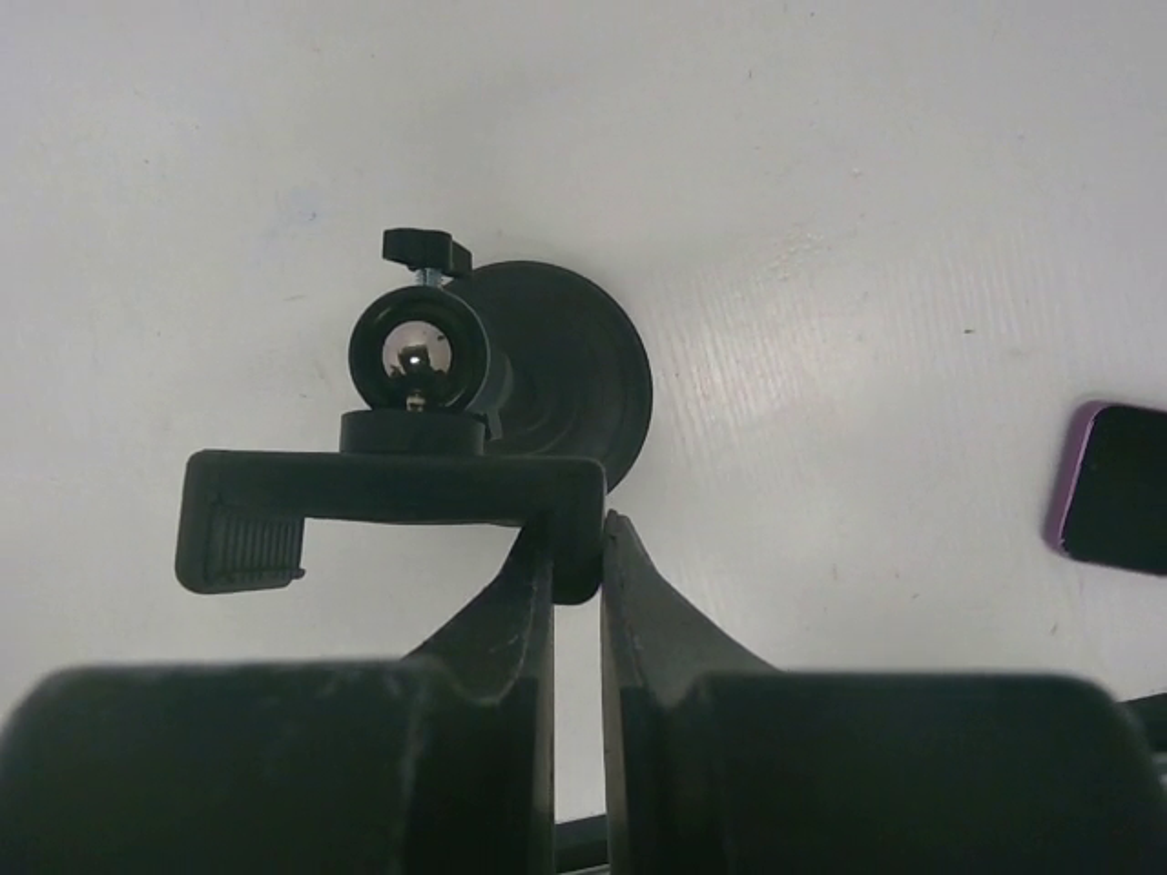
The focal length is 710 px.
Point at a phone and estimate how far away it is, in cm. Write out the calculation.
Position in the image: (1107, 514)
Endpoints: (1107, 403), (1107, 564)
Size in the image = 564 - 403 = 161 px
Actual size ≈ 7.0 cm
Distance = focal length · actual size / size in the image = 710 · 7.0 / 161 = 30.9 cm
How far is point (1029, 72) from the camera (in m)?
0.29
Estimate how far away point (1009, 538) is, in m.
0.32
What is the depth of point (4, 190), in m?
0.32
